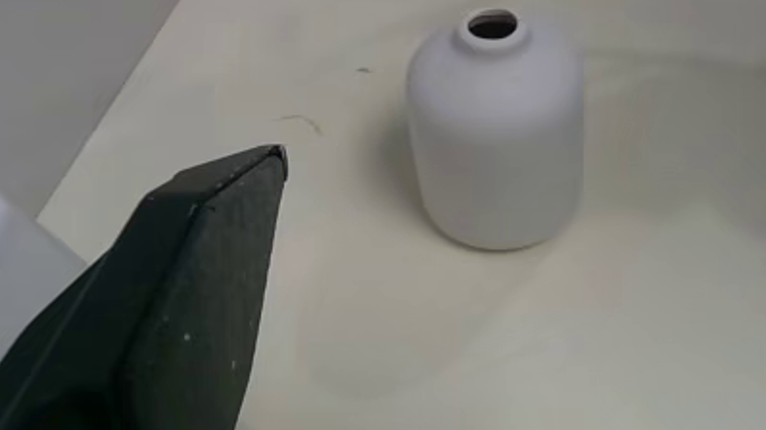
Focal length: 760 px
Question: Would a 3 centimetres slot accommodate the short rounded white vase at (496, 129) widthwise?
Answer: No.

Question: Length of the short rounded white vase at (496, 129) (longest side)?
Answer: 9.3 centimetres.

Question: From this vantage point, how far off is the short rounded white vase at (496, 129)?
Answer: 25.6 centimetres.

